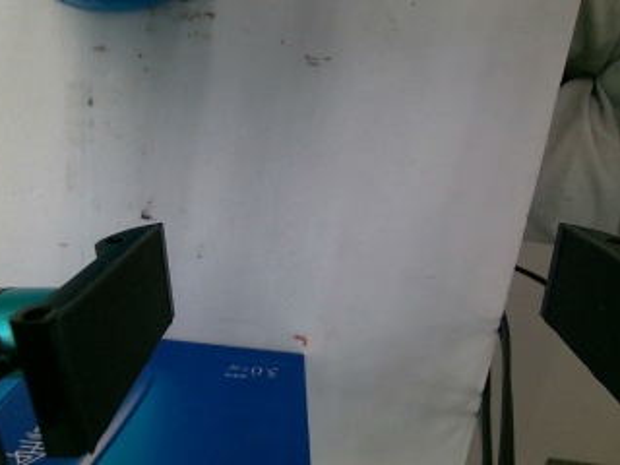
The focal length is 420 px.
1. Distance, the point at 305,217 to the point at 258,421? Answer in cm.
12.7
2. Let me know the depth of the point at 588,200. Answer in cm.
39.9
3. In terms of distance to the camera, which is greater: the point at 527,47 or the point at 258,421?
point at 527,47
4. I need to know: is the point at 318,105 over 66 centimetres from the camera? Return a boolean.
false
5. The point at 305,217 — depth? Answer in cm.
28.1
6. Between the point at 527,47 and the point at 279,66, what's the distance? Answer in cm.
15.8
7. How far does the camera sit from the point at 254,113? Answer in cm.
26.4
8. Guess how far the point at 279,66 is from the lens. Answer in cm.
25.9
